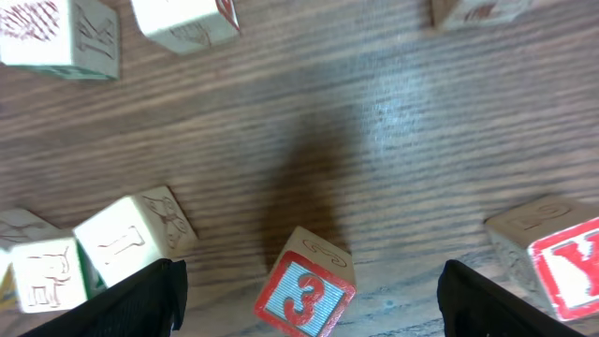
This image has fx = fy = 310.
**Question:** Tell me whether the cream cube at (188, 24) is left or right of the end effector.
[1] right
[2] left
**Answer:** 2

**Question:** What advance is still needed to bring the fingertips level with the red-marked cube at (309, 291)? (in m)
**Answer:** 0.007 m

**Question:** In the wrist camera image, what side-to-side and up-down translation aligns the tool tip with the red-marked cube at (309, 291)? (in m)
**Answer:** 0.004 m to the right / 0.014 m down

**Question:** According to the camera on the gripper, do we move up or down to point at the cream cube at (188, 24)?
[1] up
[2] down
**Answer:** 1

**Question:** How far ahead of the fingertips, in the direction they point, is the cream cube at (188, 24)?
[1] 0.053 m
[2] 0.033 m
[3] 0.136 m
[4] 0.085 m
**Answer:** 1

